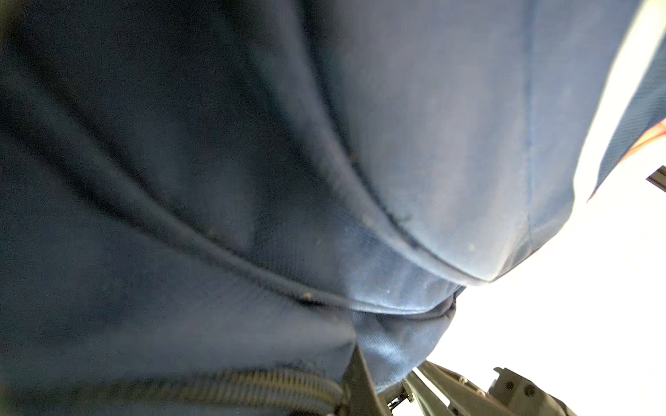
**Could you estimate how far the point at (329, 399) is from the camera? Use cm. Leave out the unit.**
6.5

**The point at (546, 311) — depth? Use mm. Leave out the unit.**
605

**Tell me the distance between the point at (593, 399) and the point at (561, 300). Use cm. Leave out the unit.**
19.7

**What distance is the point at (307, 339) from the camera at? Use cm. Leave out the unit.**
7.8

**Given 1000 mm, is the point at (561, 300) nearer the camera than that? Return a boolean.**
True

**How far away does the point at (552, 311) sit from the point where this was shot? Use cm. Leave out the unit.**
60.0

